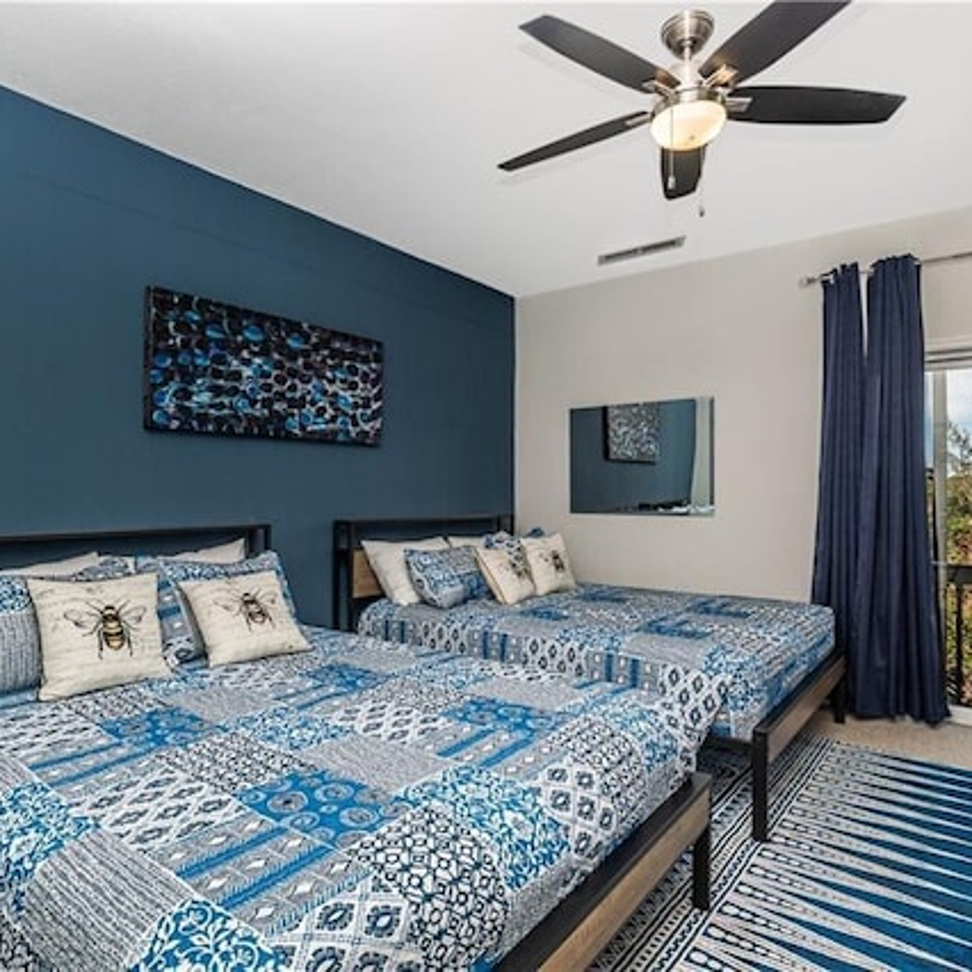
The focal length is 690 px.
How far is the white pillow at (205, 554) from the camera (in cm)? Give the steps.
Edge pixels: (171, 557), (246, 539)
Real size: about 35.2 cm
Apparent size = sqrt((246 - 171)^2 + (557 - 539)^2) = 77 px
Depth = focal length * real size / apparent size = 690 * 35.2 / 77 = 315.4 cm
